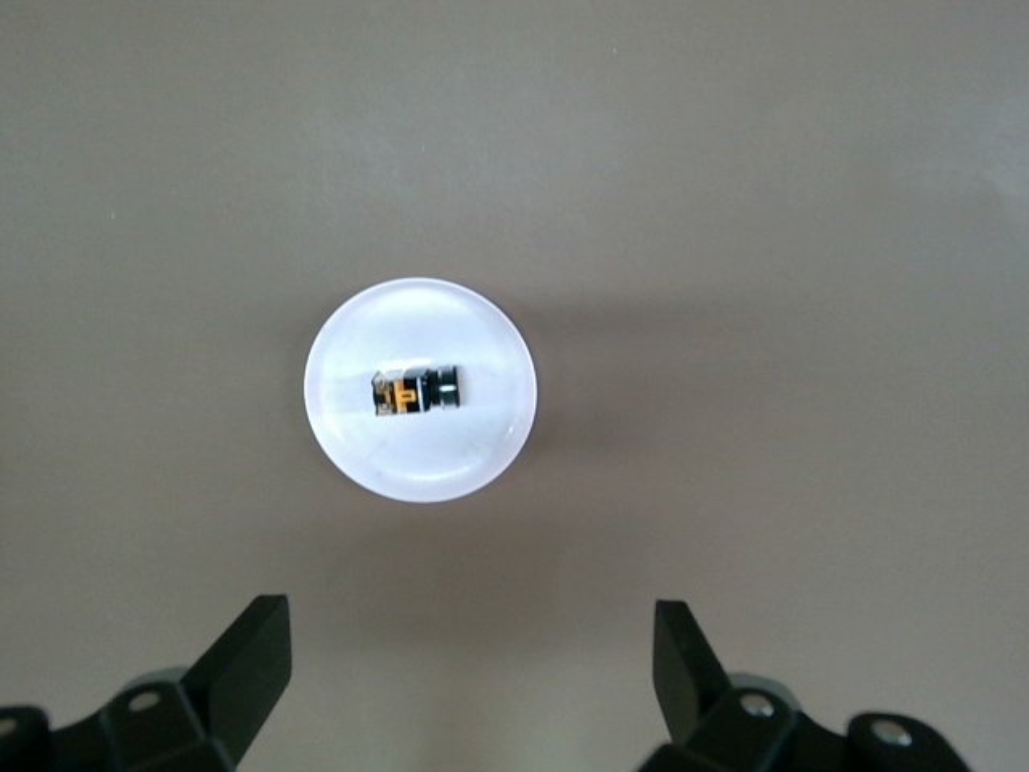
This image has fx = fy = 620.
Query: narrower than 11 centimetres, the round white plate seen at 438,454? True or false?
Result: false
